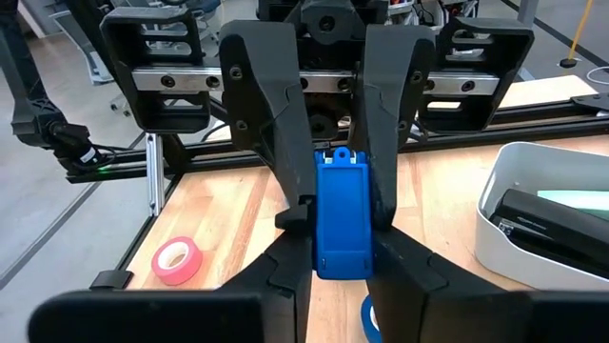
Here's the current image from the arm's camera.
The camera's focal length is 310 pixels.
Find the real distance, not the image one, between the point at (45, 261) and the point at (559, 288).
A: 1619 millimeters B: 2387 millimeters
B

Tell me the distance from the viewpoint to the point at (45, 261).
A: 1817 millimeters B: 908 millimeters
A

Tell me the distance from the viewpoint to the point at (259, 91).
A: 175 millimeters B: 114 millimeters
B

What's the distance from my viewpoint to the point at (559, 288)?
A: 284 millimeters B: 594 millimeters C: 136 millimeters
A

